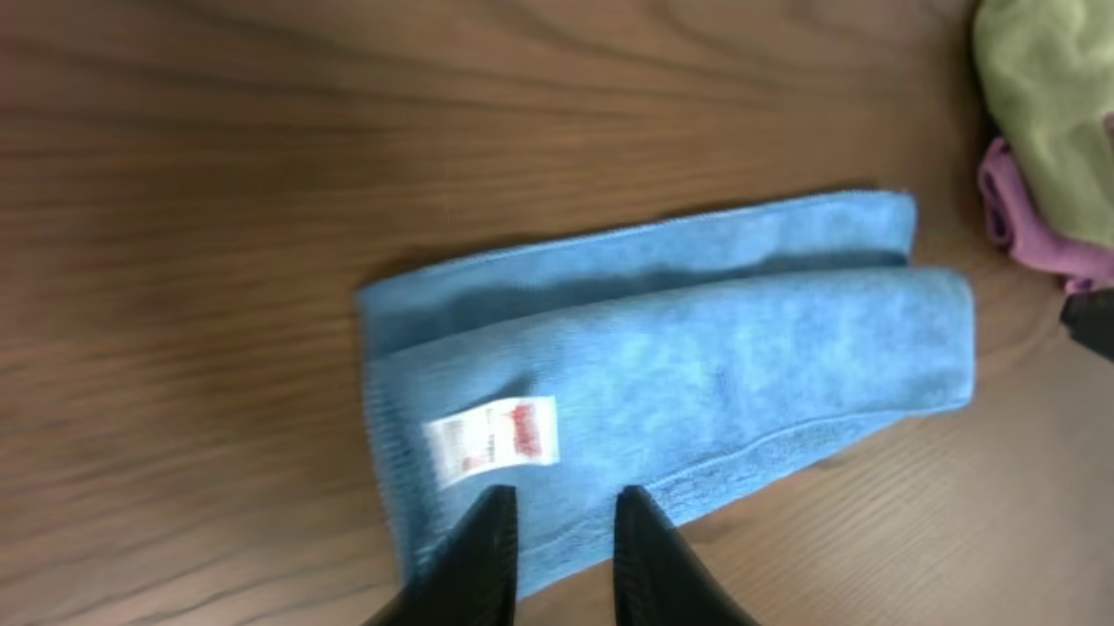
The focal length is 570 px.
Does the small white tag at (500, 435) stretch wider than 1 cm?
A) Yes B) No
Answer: A) Yes
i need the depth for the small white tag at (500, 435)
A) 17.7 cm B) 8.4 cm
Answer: A) 17.7 cm
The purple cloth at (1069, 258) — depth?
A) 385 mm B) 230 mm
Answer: A) 385 mm
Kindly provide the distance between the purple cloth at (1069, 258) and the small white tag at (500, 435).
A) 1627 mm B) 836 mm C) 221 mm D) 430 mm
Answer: D) 430 mm
